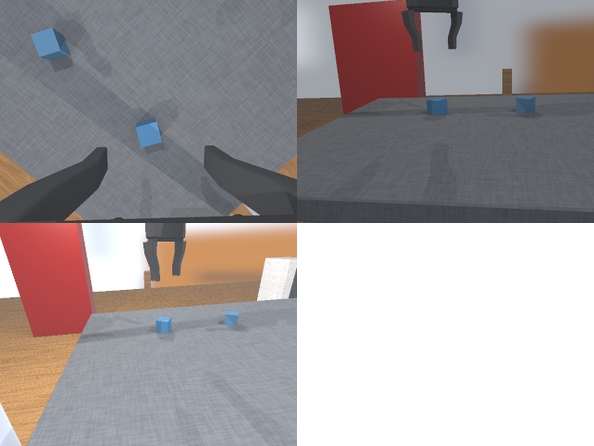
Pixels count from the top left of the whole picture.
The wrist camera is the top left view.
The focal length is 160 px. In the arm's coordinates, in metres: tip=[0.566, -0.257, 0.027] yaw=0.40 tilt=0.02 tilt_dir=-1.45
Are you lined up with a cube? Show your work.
Cube: at (148, 132)
Where the gripper would land: (150, 127)
Offset right in the picture ≈ -0.004 m
Offset up in the picture ≈ -0.007 m
Picture right, in the arm's axes = (cos(yaw), sin(yaw)) = (cos(0.40), sin(0.40)) = (0.921, 0.389)
Picture up, in the arm's axes = (-sin(yaw), cos(yaw)) = (-0.389, 0.921)
Move = offset right * picture right + offset up * picture up = -0.004 * (0.921, 0.389) + (-0.007) * (-0.389, 0.921) = (-0.001, -0.008) m
New position = tip + move = (0.566, -0.257) + (-0.001, -0.008) = (0.565, -0.265) m
Distance to move = sqrt((-0.001)^2 + (-0.008)^2) = 0.008 m
Lined up (within 0.02 m)? 0.008 < 0.02, so yes
